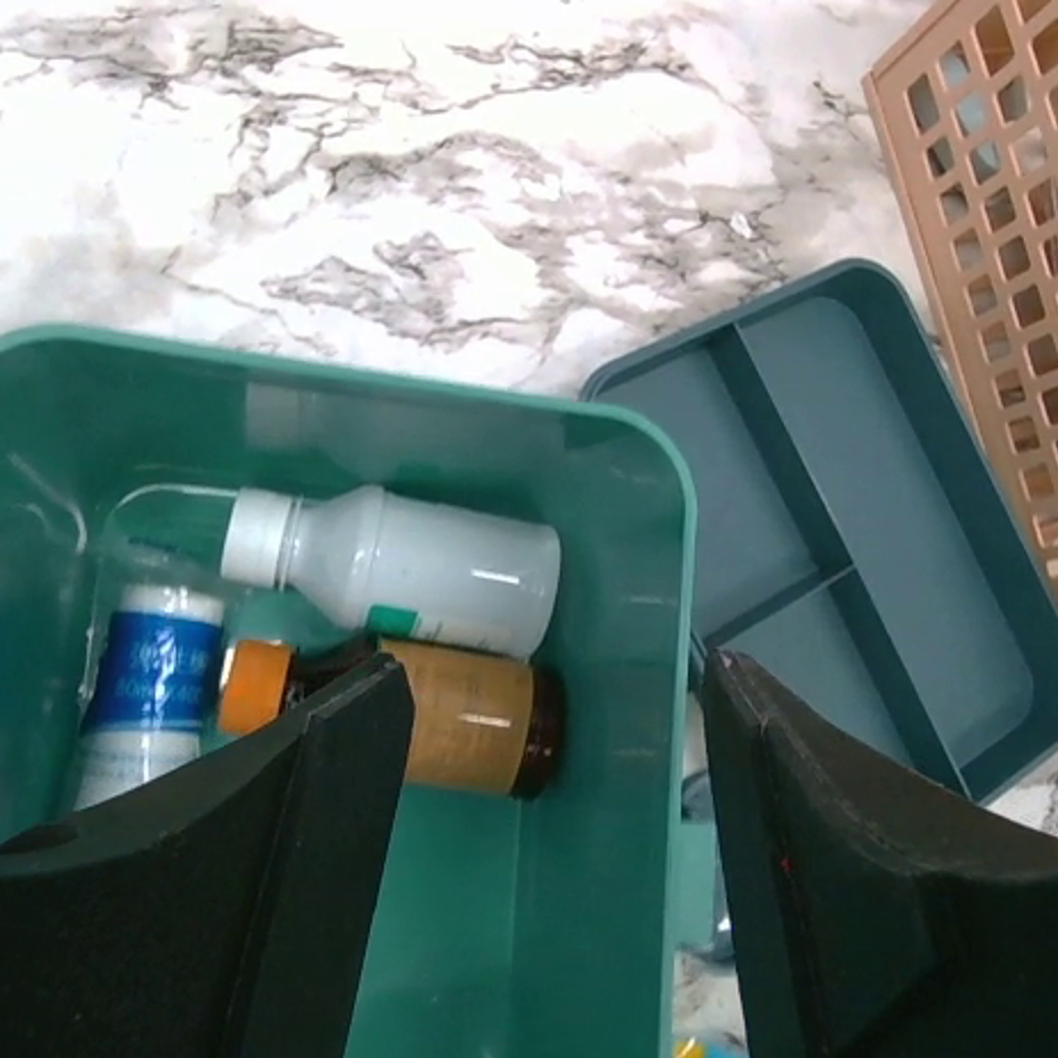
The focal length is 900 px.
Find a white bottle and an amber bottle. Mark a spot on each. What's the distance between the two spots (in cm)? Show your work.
White bottle: pixel (396, 560), depth ≈ 26.6 cm
Amber bottle: pixel (465, 720), depth ≈ 26.6 cm
Gap in the image plane ≈ 5.2 cm
Depth gap = 26.6 − 26.6 = 0.0 cm
Straight-line distance = √(gap in the image plane² + depth gap²) = √(5.2² + 0.0²) = 5.2 cm
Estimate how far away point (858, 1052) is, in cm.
7.0
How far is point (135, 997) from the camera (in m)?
0.061
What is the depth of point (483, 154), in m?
0.339
